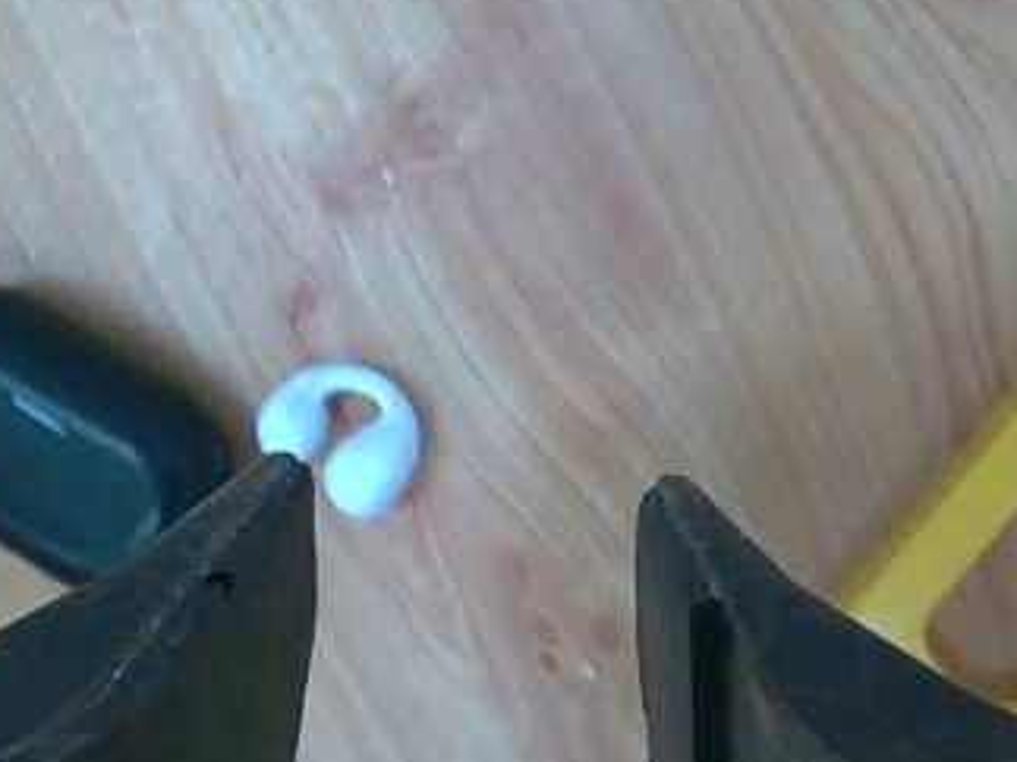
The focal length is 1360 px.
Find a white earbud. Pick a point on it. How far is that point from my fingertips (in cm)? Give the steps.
Where the fingertips would meet: pixel (470, 487), depth ~ 14.9 cm
White earbud: pixel (366, 470), depth ~ 22.7 cm
Ahead = object depth - fingertip depth = 22.7 - 14.9 = 7.8 cm
Right of the fingertips ~ -2.1 cm
Down from the fingertips ~ 0.7 cm
Distance = sqrt(ahead**2 + right**2 + down**2) = sqrt(7.8**2 + (-2.1)**2 + 0.7**2) = 8.1 cm
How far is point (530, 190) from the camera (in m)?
0.229
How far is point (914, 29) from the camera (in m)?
0.218
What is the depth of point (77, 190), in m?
0.239
